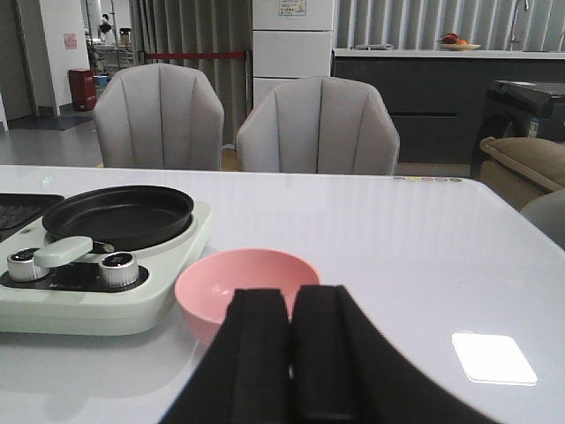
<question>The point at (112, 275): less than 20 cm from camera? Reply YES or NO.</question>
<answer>NO.</answer>
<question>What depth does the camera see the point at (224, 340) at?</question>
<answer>Close to 9.0 cm.</answer>
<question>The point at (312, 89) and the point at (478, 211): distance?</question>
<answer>Roughly 77.6 cm.</answer>
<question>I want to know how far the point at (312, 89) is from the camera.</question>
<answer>137.6 cm.</answer>
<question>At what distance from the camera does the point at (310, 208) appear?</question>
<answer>It's about 73.8 cm away.</answer>
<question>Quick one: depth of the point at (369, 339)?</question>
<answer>8.7 cm or so.</answer>
